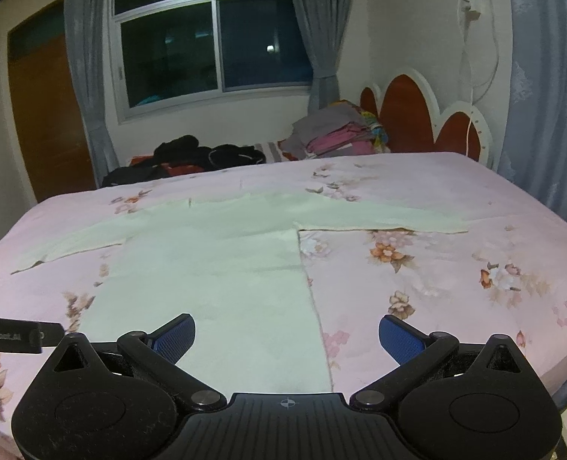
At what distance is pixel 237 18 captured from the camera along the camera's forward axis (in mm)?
1735

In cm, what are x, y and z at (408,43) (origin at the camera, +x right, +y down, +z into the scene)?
(79.0, -122.7, 137.5)

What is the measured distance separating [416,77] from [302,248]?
1416mm

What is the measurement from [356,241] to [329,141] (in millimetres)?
1267

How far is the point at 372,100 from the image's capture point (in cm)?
189.5

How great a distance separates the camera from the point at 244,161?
1608 mm

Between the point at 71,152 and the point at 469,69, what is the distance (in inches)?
115.04

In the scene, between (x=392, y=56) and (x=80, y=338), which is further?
(x=392, y=56)

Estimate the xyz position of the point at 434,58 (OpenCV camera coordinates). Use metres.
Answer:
(0.835, -0.983, 1.184)

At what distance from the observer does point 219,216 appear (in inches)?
24.29

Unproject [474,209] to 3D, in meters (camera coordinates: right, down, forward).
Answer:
(0.491, -0.063, 0.597)

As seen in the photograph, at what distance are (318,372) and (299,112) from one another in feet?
7.24

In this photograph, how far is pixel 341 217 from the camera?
0.60 metres

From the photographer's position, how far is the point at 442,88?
1180 mm

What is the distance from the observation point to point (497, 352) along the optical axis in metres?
0.07

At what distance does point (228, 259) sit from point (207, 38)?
211.9 centimetres

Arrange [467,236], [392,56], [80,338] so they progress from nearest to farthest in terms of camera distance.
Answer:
1. [80,338]
2. [467,236]
3. [392,56]

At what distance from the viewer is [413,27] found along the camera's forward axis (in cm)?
127.0

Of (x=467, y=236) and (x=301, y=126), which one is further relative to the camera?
(x=301, y=126)

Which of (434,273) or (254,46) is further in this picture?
(254,46)

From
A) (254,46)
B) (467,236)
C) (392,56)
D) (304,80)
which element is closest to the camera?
(467,236)

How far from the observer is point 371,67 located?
194.1cm

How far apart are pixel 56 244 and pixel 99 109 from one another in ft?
5.89
